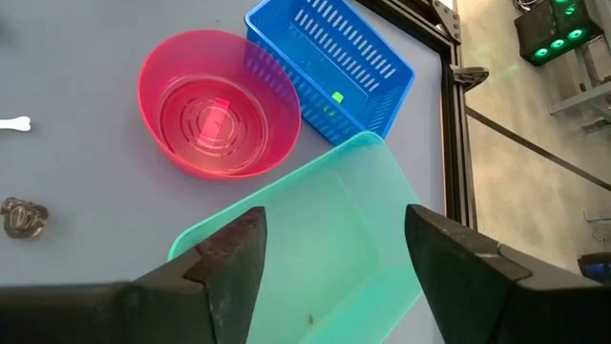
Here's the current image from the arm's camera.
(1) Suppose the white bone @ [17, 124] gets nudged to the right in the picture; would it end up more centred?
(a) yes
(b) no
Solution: a
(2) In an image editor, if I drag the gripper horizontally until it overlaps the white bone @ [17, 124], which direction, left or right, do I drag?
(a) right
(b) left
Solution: b
